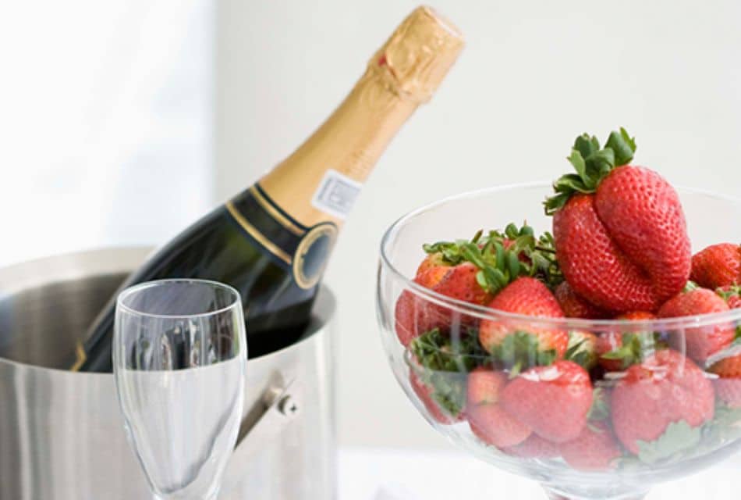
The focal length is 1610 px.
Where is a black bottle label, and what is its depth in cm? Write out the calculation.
Position in the image: (284, 235)
Opposite edges: (234, 198), (324, 266)
Size in pixels = sqrt((324 - 234)^2 + (266 - 198)^2) = 113 px
Physical size ≈ 5.9 cm
Distance from the camera = focal length * physical size / size in pixels = 1610 * 5.9 / 113 = 84.1 cm
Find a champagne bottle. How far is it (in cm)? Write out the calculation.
Position in the image: (297, 200)
Opposite edges: (110, 369), (456, 31)
Size in pixels = sqrt((456 - 110)^2 + (369 - 31)^2) = 484 px
Physical size ≈ 25.0 cm
Distance from the camera = focal length * physical size / size in pixels = 1610 * 25.0 / 484 = 83.2 cm
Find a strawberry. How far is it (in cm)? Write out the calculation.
Position in the image: (618, 229)
Opposite edges: (584, 135), (648, 310)
Size in pixels = sqrt((648 - 584)^2 + (310 - 135)^2) = 186 px
Physical size ≈ 7.2 cm
Distance from the camera = focal length * physical size / size in pixels = 1610 * 7.2 / 186 = 62.3 cm
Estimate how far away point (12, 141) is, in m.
1.038
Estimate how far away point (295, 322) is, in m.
0.859
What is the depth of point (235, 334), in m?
0.637
